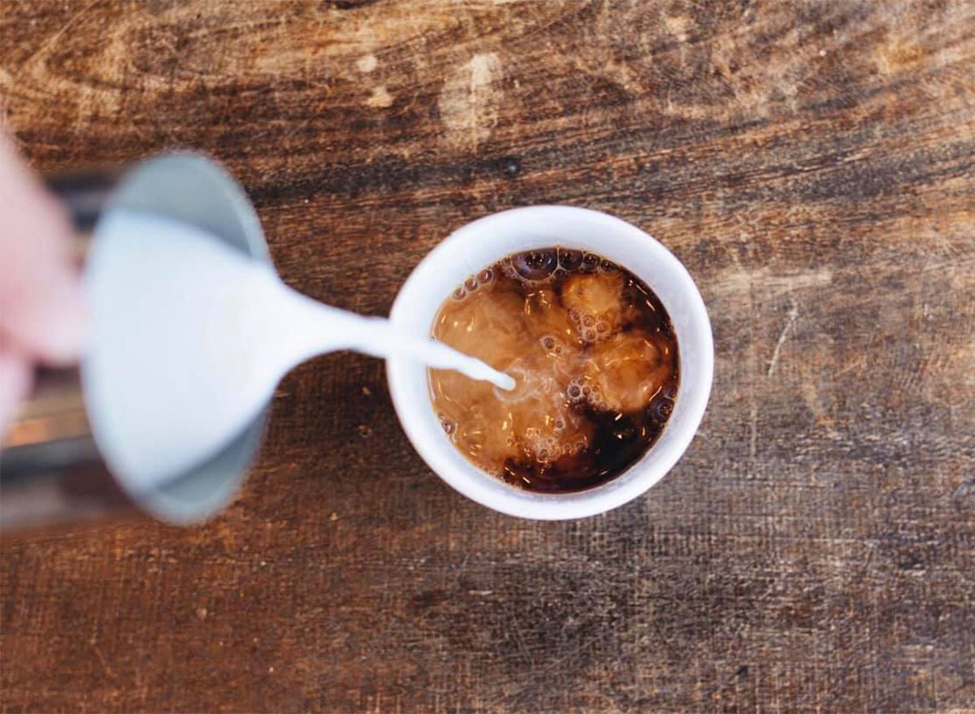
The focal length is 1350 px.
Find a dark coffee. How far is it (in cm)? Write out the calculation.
Position in the image: (556, 369)
Edge pixels: (547, 490), (566, 250)
Apparent size = √((566 - 547)² + (490 - 250)²) = 241 px
Real size ≈ 6.6 cm
Depth = focal length × real size / apparent size = 1350 × 6.6 / 241 = 37.0 cm
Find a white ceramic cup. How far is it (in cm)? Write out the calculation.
Position in the image: (527, 238)
Edge pixels: (387, 361), (712, 340)
Apparent size = √((712 - 387)² + (361 - 340)²) = 326 px
Real size ≈ 8.3 cm
Depth = focal length × real size / apparent size = 1350 × 8.3 / 326 = 34.4 cm
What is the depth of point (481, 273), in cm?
37.1
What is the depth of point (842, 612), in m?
0.383
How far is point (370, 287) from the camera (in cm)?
39.9
